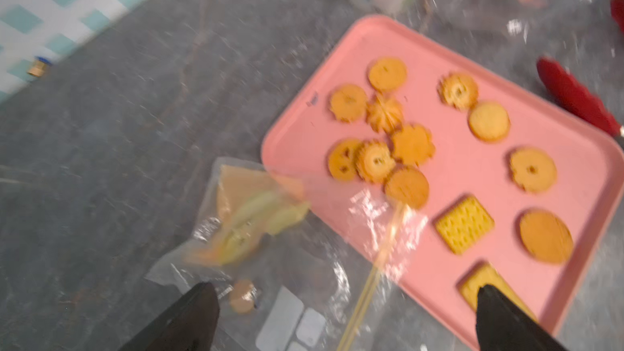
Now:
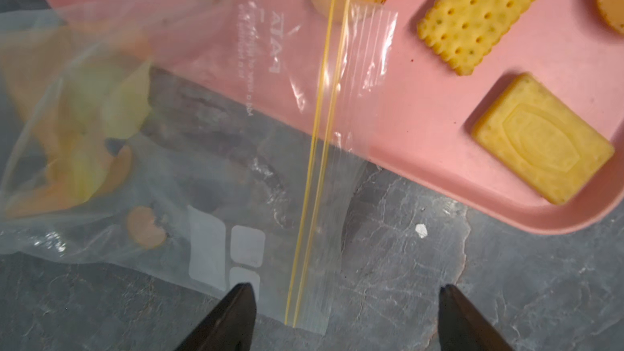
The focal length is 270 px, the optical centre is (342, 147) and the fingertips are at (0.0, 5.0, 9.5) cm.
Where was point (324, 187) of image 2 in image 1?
[371, 300]
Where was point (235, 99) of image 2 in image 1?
[339, 234]
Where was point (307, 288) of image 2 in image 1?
out of view
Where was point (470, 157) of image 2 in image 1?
[458, 304]
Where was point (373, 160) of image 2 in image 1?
[404, 290]
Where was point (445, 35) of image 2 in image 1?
[448, 232]
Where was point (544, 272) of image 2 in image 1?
out of view
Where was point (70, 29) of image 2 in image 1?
[271, 177]
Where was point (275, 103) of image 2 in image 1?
[361, 241]
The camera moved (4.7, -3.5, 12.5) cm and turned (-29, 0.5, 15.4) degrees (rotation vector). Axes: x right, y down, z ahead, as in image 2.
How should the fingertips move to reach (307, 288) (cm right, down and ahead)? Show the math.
In image 1: out of view, so can't triangulate
Estimated depth ≈ 16.7 cm
Right of the camera ≈ -2.2 cm
Down from the camera ≈ 8.2 cm
From the fingertips = (right, down, depth) − fingertips = (-2.2, 8.2, 16.7) − (0.0, 5.0, 9.5) = (-2.2, 3.2, 7.2) cm
Is that point where the fingertips would close? no
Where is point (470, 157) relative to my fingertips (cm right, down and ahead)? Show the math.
In image 1: (458, 304)
Lens distortion: small, but non-square pixels can throw off triangulation
Estimated depth ≈ 13.8 cm
Right of the camera = (x − centre x) × depth / focal length = (470 − 342) × 13.8 / 270 = 6.5 cm
Down from the camera = (y − centre y) × depth / focal length = (157 − 147) × 13.8 / 270 = 0.5 cm
From the fingertips = (right, down, depth) − fingertips = (6.5, 0.5, 13.8) − (0.0, 5.0, 9.5) = (6.5, -4.5, 4.3) cm
Is that point where the fingertips would close? no
